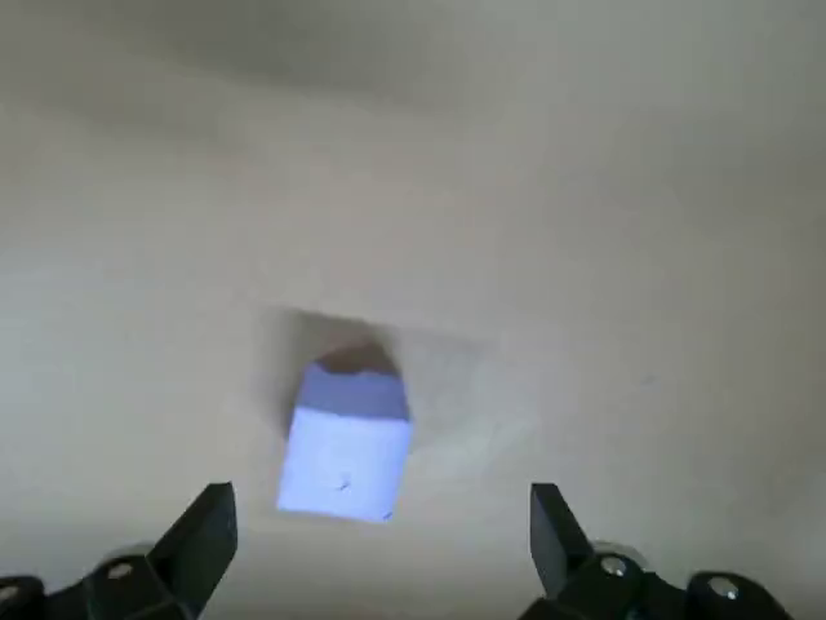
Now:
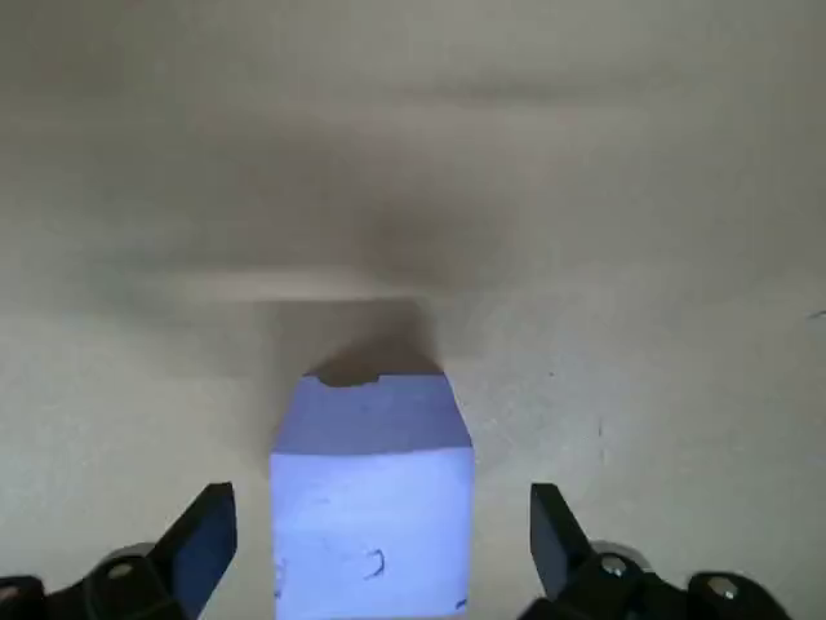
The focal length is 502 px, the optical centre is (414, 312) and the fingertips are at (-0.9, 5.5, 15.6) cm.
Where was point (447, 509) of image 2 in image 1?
[388, 458]
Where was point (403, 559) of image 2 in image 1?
[359, 482]
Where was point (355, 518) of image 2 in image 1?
[336, 457]
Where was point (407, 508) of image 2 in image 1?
[365, 454]
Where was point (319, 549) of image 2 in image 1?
[312, 472]
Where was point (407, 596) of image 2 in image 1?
[357, 505]
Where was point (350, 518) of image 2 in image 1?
[333, 456]
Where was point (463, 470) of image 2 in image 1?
[404, 437]
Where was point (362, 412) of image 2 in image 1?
[347, 394]
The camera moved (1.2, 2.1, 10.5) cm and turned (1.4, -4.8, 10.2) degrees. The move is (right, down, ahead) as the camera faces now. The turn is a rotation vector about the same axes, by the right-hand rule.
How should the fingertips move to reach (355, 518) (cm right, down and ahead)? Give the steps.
Match in image 1: (336, 457)
Lens distortion: small
With the camera's turn undone = (336, 457) rotated by (-1.4, 4.8, -10.2) degrees = (406, 477)
Shift in x = 406 − 355 = 51 px
Pixels from centre = 406 − 414 = -8 px
Depth = (focal length × move right − pixels from centre × move ahead) / shift = (502 × 1.2 − (-8) × 10.5) / 51 = (602.4 − (-84)) / 51 = 686.4 / 51 = 13.5 cm
Right of the camera = (x − centre x) × depth / focal length = (355 − 414) × 13.5 / 502 = -1.6 cm
Down from the camera = (y − centre y) × depth / focal length = (518 − 312) × 13.5 / 502 = 5.5 cm
Offset = (right, down, depth) − fingertips = (-1.6, 5.5, 13.5) − (-0.9, 5.5, 15.6) = (-0.7, 0.0, -2.1) cm
Between the fingers? yes
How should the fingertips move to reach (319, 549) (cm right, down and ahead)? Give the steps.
Match in image 1: (312, 472)
Lens distortion: small
With the camera's turn undone = (312, 472) rotated by (-1.4, 4.8, -10.2) degrees = (385, 496)
Shift in x = 385 − 319 = 66 px
Pixels from centre = 385 − 414 = -29 px
Depth = (focal length × move right − pixels from centre × move ahead) / shift = (502 × 1.2 − (-29) × 10.5) / 66 = (602.4 − (-304.5)) / 66 = 906.9 / 66 = 13.7 cm
Right of the camera = (x − centre x) × depth / focal length = (319 − 414) × 13.7 / 502 = -2.6 cm
Down from the camera = (y − centre y) × depth / focal length = (549 − 312) × 13.7 / 502 = 6.5 cm
Offset = (right, down, depth) − fingertips = (-2.6, 6.5, 13.7) − (-0.9, 5.5, 15.6) = (-1.7, 1.0, -1.9) cm
Between the fingers? yes
